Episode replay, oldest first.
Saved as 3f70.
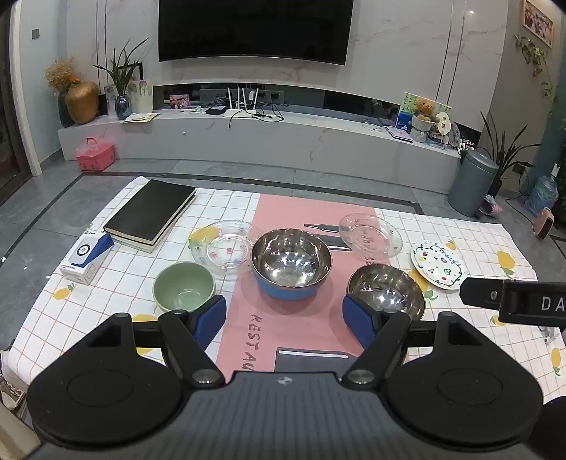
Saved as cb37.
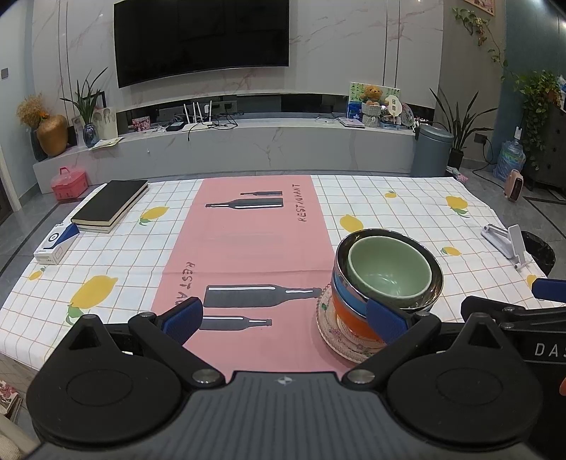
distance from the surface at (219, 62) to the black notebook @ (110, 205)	1.33 meters
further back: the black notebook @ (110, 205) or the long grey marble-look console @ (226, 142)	the long grey marble-look console
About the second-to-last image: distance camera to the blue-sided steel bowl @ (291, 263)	0.44 meters
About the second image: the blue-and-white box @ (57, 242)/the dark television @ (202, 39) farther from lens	the dark television
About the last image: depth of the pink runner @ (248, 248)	0.47 meters
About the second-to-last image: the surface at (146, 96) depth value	1.53 meters
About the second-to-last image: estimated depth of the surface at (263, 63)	1.43 meters
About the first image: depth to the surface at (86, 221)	1.13 meters
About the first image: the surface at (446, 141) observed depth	1.50 meters
